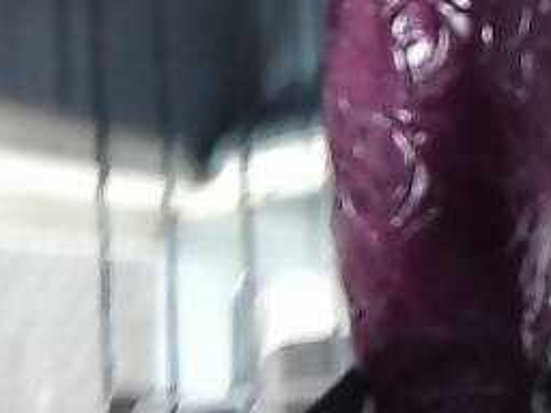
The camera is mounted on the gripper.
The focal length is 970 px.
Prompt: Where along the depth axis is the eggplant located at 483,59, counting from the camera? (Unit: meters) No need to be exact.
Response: 0.10 m

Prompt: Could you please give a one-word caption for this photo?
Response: Purple

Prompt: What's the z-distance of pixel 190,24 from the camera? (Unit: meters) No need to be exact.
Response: 0.26 m

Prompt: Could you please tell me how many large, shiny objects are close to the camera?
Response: There is one large, shiny object close to the camera.

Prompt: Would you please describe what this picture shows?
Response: A glossy, wrinkled purple object fills the right side of the view, in front of a blurry background with dark vertical lines and bright, pale areas.

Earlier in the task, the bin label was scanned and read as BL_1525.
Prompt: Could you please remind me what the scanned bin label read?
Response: The scanned bin label read BL_1525.

